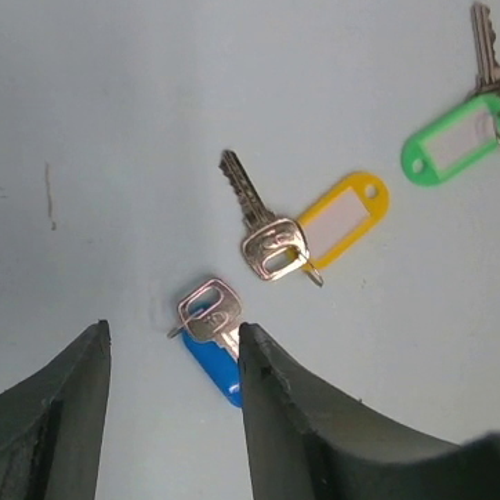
If you read the image row by row starting at the bottom edge, which of the green-tagged key near column 478, row 129 or the blue-tagged key near column 209, row 312 comes up first?
(A) the blue-tagged key (B) the green-tagged key
(A) the blue-tagged key
If the blue-tagged key near column 209, row 312 were stacked directly on top of the yellow tag near column 352, row 206, which way would the blue-tagged key near column 209, row 312 have to shift sideways in the image: right or left?
(A) right (B) left
(A) right
If the photo is trimmed a little at a time from the bottom, which of the blue-tagged key near column 209, row 312 or the yellow tag near column 352, row 206 gets cut off first?
(A) the yellow tag (B) the blue-tagged key
(B) the blue-tagged key
Moving your eyes downward from the top of the picture, which do you hit first: the yellow tag near column 352, row 206 or the green-tagged key near column 478, row 129?
(A) the green-tagged key (B) the yellow tag
(A) the green-tagged key
To tow the yellow tag near column 352, row 206 closer to the centre of the photo, which side of it should the rope be tied to, left or right?
(A) left (B) right
(A) left
